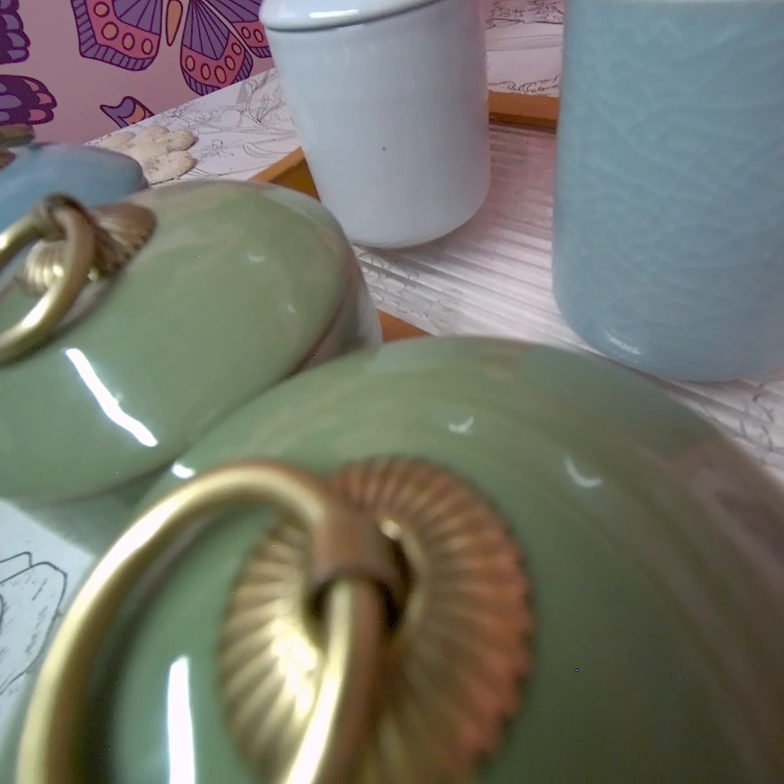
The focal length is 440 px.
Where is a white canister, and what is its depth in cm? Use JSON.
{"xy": [380, 63], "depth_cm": 13.3}
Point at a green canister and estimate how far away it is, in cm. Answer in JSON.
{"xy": [641, 602], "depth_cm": 4.9}
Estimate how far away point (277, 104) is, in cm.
39.1
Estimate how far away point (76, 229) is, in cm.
6.5
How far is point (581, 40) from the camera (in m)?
0.091
